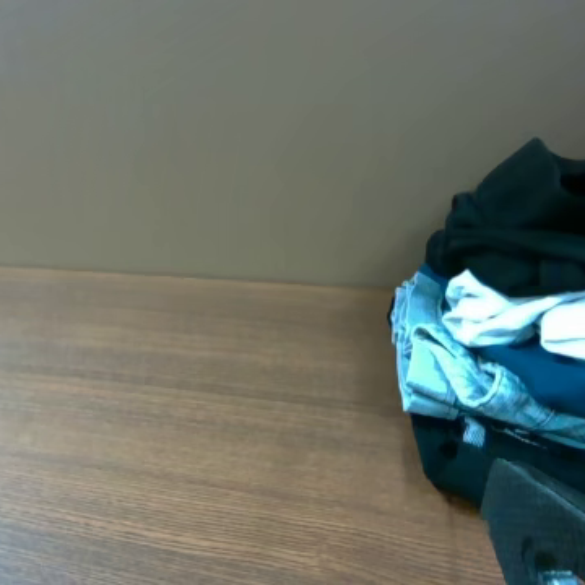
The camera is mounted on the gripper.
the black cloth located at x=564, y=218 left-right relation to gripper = right
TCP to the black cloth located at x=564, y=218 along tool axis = 11 in
